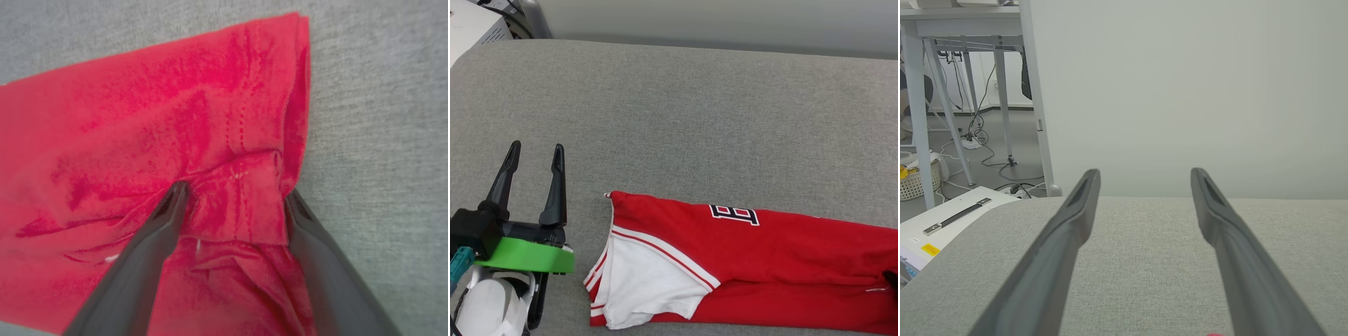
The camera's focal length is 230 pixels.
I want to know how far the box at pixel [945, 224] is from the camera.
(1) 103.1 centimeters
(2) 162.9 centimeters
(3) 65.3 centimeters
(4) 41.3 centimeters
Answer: 3
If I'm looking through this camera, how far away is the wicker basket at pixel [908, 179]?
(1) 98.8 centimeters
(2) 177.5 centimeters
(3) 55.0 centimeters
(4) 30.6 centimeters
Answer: 1
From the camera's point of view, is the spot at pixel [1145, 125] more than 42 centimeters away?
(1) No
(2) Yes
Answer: 2
